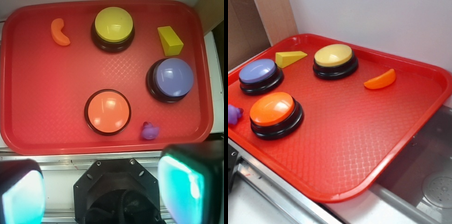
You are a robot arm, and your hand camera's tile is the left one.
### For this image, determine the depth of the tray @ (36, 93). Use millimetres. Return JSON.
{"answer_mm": 295}

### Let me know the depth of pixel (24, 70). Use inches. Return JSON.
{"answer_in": 11.7}

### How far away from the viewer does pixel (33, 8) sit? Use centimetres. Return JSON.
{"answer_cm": 29.7}

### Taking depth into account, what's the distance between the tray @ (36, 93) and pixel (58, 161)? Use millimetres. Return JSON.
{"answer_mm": 140}

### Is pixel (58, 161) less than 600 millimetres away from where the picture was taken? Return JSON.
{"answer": true}

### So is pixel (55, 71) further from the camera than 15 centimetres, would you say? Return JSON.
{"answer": true}

